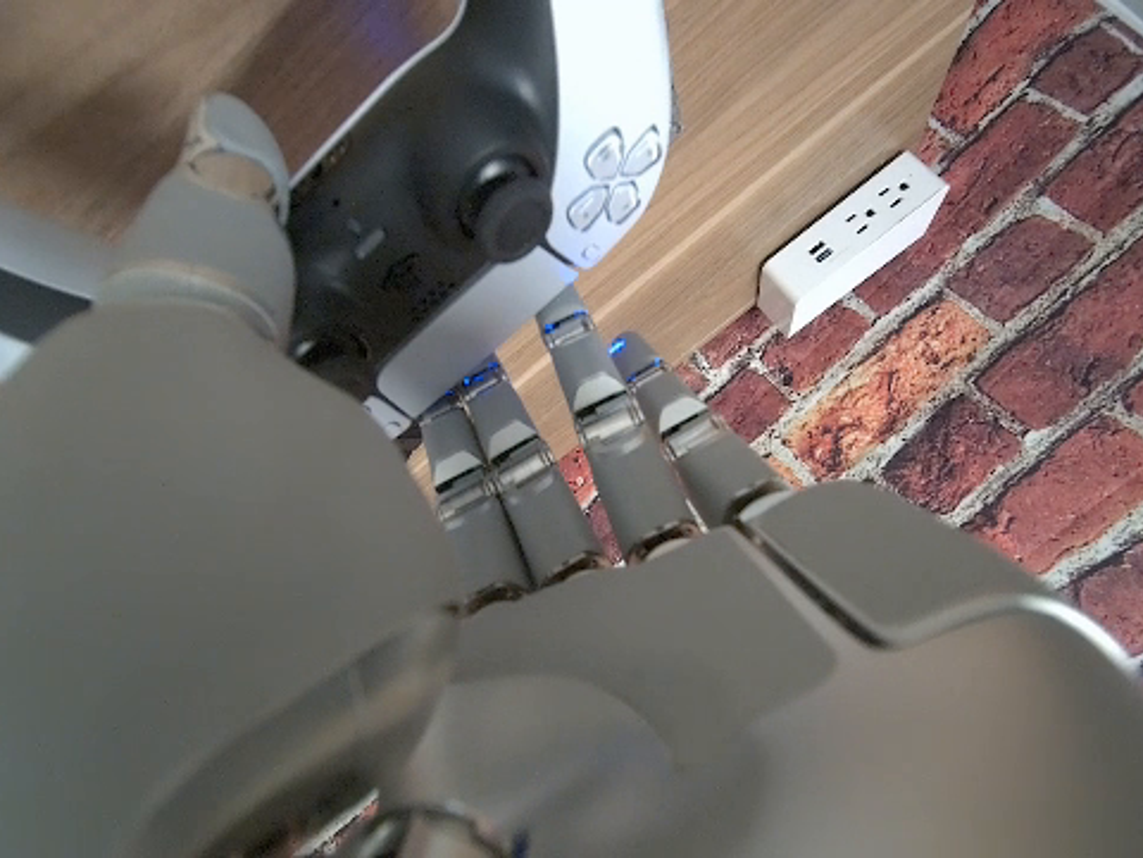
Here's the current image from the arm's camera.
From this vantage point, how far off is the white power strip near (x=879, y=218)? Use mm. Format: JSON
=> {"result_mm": 417}
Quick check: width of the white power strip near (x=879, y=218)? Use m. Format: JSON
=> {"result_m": 0.065}
